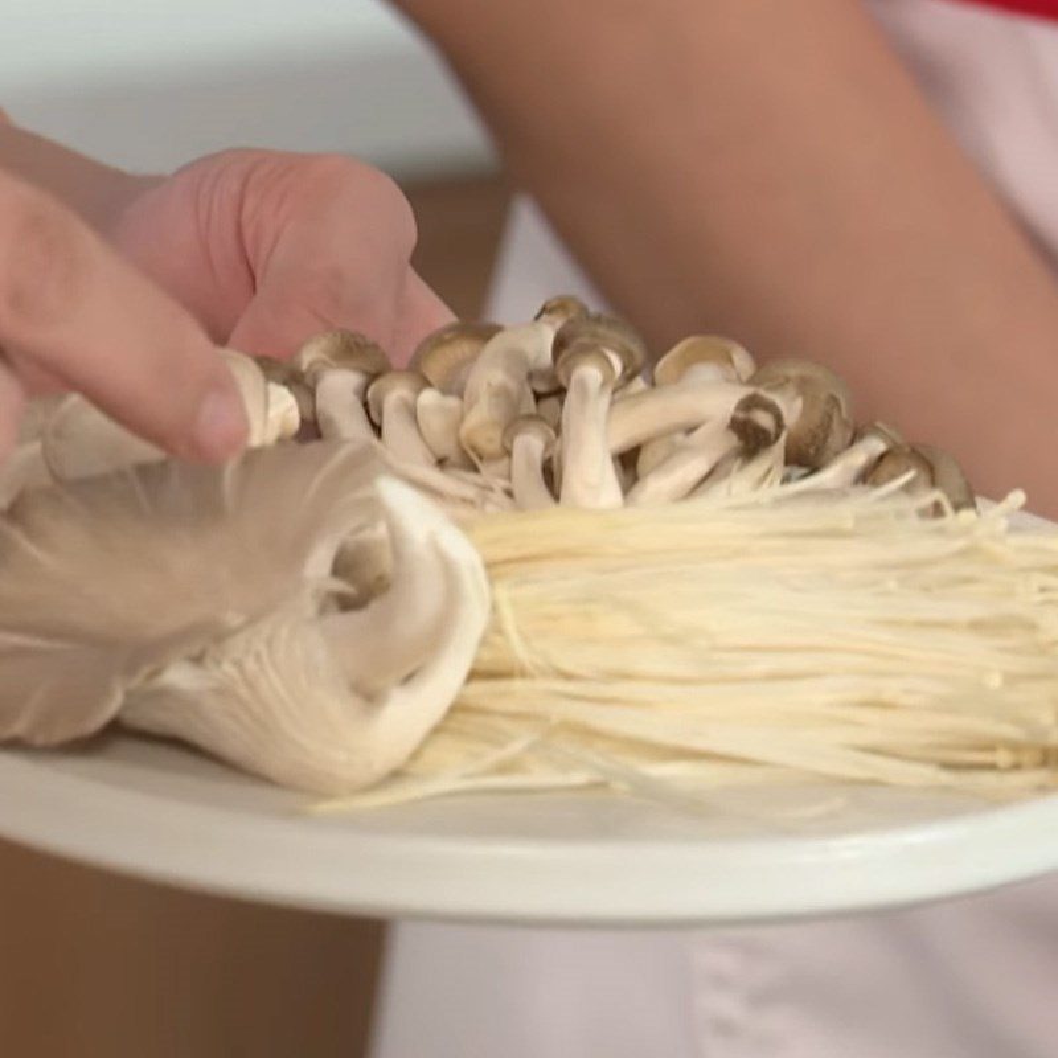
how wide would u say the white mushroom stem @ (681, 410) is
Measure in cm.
0.8 centimeters
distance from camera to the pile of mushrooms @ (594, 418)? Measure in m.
0.451 meters
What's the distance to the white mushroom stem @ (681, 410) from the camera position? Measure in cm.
46.3 centimeters
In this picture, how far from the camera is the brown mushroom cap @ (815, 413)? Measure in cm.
46.9 centimeters
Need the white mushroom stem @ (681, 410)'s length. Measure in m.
0.034 meters
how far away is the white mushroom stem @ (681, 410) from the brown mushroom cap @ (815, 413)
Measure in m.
0.025 meters
